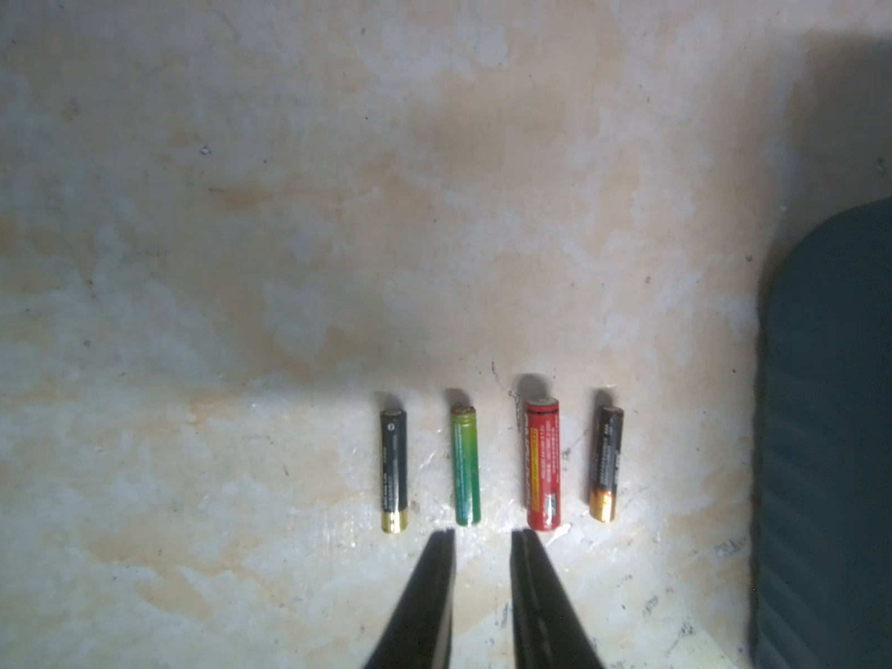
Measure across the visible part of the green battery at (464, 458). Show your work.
Physical size ≈ 4.4 cm
Endpoints: (462, 404), (468, 525)
Apparent size = √((468 - 462)² + (525 - 404)²) = 121 px
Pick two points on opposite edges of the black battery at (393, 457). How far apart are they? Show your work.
Physical size ≈ 4.5 cm
Endpoints: (393, 407), (395, 532)
Apparent size = √((395 - 393)² + (532 - 407)²) = 125 px
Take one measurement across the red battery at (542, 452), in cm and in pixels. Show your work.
Physical size ≈ 4.8 cm
Endpoints: (542, 401), (544, 532)
Apparent size = √((544 - 542)² + (532 - 401)²) = 131 px
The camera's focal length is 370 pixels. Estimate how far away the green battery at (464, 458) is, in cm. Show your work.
Depth = focal length × physical size / apparent size = 370 × 4.4 / 121 = 13.5 cm
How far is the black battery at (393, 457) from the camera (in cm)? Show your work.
Depth = focal length × physical size / apparent size = 370 × 4.5 / 125 = 13.3 cm
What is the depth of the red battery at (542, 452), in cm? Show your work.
Depth = focal length × physical size / apparent size = 370 × 4.8 / 131 = 13.6 cm
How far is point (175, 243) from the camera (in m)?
0.133
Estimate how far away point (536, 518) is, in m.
0.145
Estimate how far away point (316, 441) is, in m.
0.144
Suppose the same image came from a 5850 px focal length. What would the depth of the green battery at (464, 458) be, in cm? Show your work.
Depth = focal length × physical size / apparent size = 5850 × 4.4 / 121 = 212.7 cm
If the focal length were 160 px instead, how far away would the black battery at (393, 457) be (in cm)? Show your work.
Depth = focal length × physical size / apparent size = 160 × 4.5 / 125 = 5.8 cm
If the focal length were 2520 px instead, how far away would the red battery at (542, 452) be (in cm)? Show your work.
Depth = focal length × physical size / apparent size = 2520 × 4.8 / 131 = 92.3 cm
